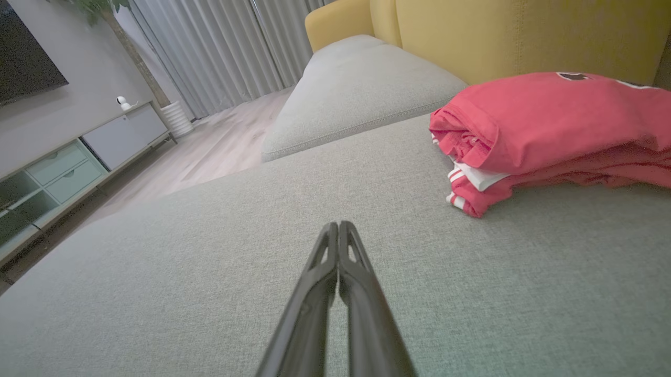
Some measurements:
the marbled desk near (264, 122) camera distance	not found
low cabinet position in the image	(79, 157)
